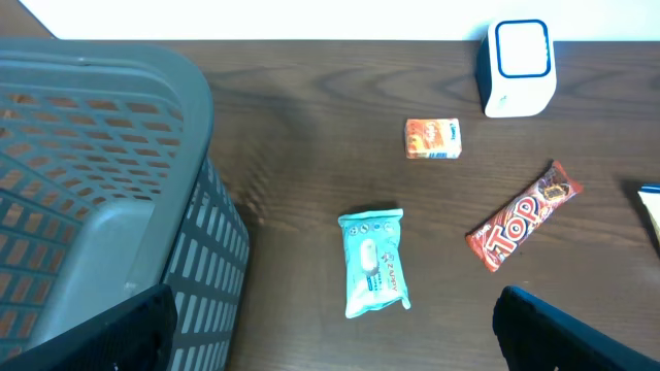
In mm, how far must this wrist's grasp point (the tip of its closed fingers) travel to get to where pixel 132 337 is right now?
49

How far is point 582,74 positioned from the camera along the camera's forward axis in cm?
53.7

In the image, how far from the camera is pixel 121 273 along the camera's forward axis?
44.0 centimetres

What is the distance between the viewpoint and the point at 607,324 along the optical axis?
392mm

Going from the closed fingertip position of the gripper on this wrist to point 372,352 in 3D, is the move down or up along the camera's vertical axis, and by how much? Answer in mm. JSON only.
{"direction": "down", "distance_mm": 164}

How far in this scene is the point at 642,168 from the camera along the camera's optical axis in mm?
466

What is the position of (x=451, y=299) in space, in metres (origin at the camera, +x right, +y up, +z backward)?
(0.148, -0.140, -0.413)

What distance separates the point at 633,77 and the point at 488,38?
10.49 inches

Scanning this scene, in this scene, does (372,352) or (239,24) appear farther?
(239,24)

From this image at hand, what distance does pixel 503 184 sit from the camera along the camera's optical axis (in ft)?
1.537

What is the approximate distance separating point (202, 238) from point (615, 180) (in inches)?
21.17

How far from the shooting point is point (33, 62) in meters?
0.237

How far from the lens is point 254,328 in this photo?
0.414 metres

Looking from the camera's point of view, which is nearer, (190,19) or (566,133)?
(566,133)

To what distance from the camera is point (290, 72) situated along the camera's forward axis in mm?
573

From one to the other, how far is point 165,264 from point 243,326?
0.923 ft

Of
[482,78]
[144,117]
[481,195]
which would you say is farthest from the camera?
[482,78]

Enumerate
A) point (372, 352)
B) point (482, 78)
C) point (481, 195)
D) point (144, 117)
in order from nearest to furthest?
point (144, 117) < point (372, 352) < point (481, 195) < point (482, 78)

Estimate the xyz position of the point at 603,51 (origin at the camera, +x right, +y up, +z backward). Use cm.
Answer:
(45.4, 22.6, -55.3)

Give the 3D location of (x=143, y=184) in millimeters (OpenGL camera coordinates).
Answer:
(-231, 1, -409)

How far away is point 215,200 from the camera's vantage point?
281mm

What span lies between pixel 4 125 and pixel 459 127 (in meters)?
0.543

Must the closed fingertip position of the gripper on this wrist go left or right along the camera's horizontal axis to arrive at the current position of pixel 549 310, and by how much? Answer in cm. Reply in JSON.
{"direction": "right", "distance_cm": 5.1}

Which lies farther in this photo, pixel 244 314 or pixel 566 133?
pixel 566 133

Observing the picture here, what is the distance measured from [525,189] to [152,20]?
672 mm

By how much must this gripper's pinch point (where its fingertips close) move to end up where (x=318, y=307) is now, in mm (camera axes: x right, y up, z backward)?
(-16, -119, -324)

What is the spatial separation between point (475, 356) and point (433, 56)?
458 mm
